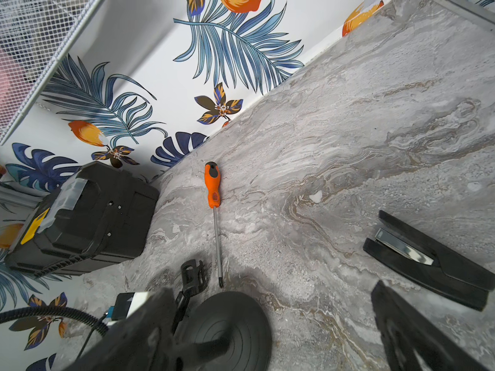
TCP approach distance the orange-handled screwdriver at <212, 185> (centimeters)	33.7
TCP approach distance the black clip at <432, 259> (centimeters)	8.2
required lateral move for the black clip at <432, 259>	right
the orange-handled screwdriver at <212, 185> left/right from fingers (centimeters; count right as positive)	-14.4
